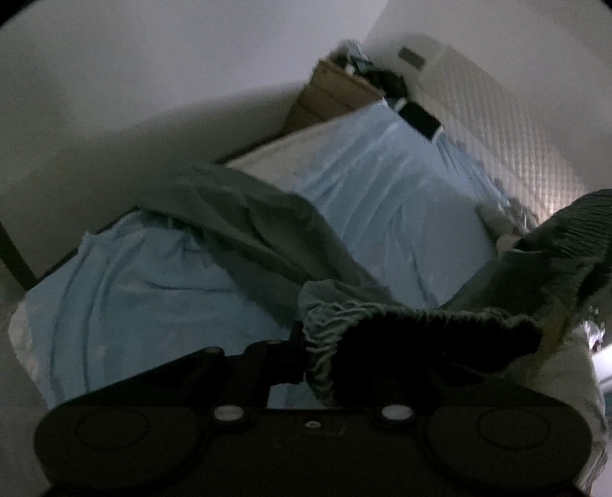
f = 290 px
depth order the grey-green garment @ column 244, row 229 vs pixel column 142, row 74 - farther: pixel column 142, row 74
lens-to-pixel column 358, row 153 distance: 90.9cm
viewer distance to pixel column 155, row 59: 60.8cm
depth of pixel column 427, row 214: 88.5cm
